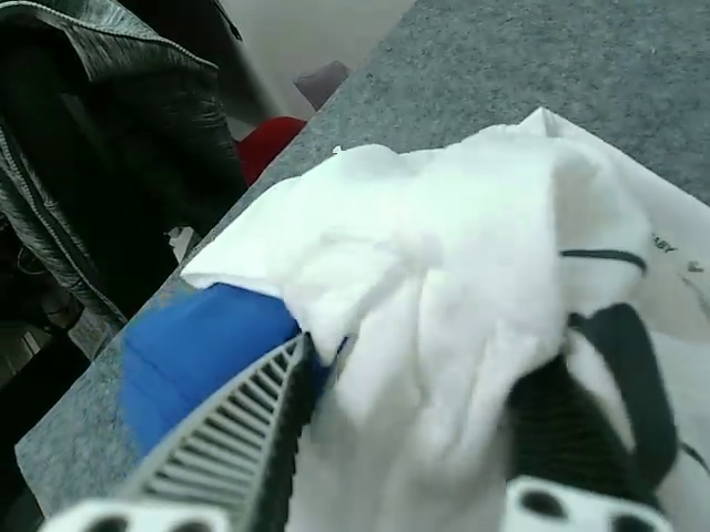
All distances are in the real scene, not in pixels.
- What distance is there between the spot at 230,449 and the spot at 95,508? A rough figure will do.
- 2 centimetres
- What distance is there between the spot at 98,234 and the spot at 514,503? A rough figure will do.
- 60 centimetres
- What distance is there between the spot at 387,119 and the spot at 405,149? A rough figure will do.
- 4 centimetres
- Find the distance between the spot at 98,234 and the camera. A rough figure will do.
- 58 centimetres
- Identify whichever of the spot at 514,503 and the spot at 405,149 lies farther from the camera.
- the spot at 405,149
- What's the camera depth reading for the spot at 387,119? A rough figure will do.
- 38 centimetres
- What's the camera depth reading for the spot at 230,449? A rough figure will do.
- 9 centimetres
